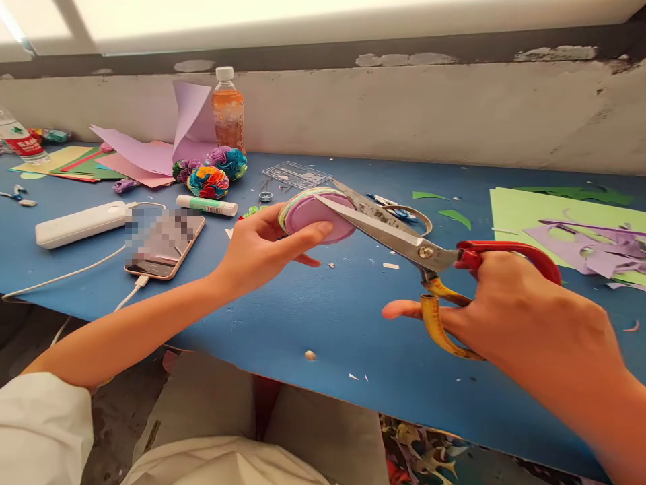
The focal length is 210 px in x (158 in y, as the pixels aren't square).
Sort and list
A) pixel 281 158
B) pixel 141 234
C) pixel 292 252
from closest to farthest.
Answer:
pixel 292 252 < pixel 141 234 < pixel 281 158

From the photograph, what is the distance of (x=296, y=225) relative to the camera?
16.2 centimetres

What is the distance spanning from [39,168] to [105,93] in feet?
1.192

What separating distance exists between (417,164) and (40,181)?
0.901 meters

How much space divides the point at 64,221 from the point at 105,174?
0.236 metres

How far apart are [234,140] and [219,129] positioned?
4.2cm

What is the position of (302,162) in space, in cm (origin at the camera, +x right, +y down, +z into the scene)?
(-4.8, -25.2, 53.3)

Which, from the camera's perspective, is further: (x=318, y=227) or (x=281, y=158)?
(x=281, y=158)

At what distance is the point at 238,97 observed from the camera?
1.199 feet

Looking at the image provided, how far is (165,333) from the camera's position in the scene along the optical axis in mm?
164

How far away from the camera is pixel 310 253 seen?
1.111 ft

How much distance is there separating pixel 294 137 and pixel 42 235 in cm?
61.2

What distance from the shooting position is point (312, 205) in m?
0.158

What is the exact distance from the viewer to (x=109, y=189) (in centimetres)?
33.1

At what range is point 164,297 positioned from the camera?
154 millimetres

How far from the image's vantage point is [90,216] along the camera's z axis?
9.42 inches

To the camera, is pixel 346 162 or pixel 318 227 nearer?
pixel 318 227

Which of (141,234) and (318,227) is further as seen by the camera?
(141,234)

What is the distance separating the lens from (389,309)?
210mm

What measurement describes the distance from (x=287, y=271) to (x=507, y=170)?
63.1cm

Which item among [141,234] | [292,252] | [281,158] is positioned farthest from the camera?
[281,158]

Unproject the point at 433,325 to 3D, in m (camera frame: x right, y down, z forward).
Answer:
(0.076, 0.082, 0.209)

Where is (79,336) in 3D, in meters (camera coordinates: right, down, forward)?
(-0.212, 0.117, 0.128)
